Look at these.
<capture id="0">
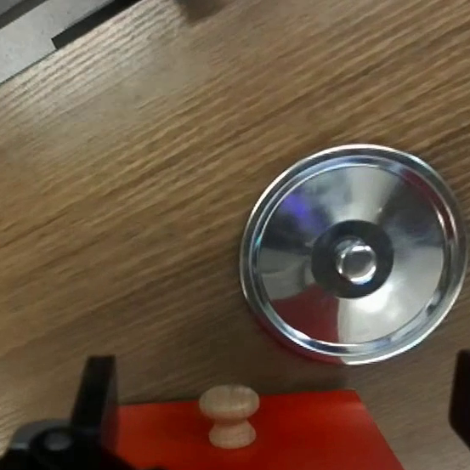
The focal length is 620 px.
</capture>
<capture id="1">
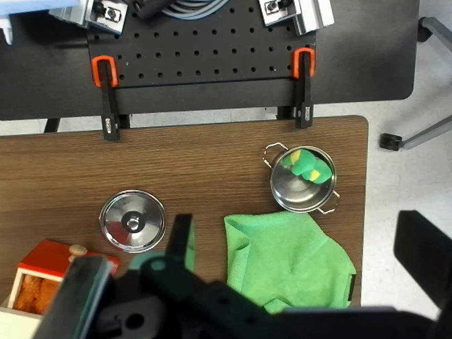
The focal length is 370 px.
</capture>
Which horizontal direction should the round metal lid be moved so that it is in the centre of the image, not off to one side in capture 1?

Right

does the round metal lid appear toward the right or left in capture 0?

Right

